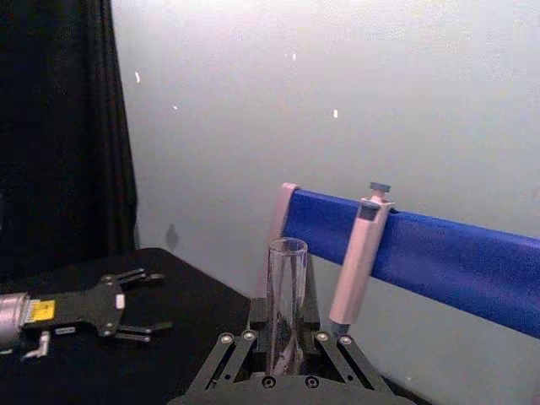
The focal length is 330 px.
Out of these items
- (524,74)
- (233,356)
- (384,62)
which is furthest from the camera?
(384,62)

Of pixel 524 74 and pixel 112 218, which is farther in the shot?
pixel 112 218

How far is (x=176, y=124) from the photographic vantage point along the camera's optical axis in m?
0.760

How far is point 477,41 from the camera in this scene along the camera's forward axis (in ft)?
1.094

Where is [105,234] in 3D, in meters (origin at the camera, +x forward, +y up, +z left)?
(0.962, -0.094, 0.473)

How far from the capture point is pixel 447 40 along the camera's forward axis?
352 millimetres

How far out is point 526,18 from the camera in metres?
0.305

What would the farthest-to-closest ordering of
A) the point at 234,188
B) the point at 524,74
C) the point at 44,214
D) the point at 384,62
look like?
the point at 44,214 > the point at 234,188 > the point at 384,62 > the point at 524,74

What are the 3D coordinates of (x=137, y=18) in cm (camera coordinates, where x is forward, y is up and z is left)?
(79.9, 44.8, 31.5)

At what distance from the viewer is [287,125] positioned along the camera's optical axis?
1.744ft

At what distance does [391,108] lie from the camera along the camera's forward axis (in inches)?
16.04

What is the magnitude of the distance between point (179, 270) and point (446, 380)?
56.8 cm

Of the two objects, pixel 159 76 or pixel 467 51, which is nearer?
pixel 467 51

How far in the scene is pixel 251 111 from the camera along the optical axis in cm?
58.4

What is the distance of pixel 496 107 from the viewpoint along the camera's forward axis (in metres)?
0.332

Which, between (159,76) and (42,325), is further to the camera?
(159,76)

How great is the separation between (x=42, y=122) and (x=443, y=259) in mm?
926

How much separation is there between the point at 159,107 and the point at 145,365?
575 millimetres

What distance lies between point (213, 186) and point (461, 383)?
1.731 ft

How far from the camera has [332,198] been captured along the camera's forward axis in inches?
14.51

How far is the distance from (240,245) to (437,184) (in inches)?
15.61

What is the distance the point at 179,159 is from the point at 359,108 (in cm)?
47.1

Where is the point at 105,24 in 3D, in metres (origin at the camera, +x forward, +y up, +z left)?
(0.872, 0.474, 0.431)
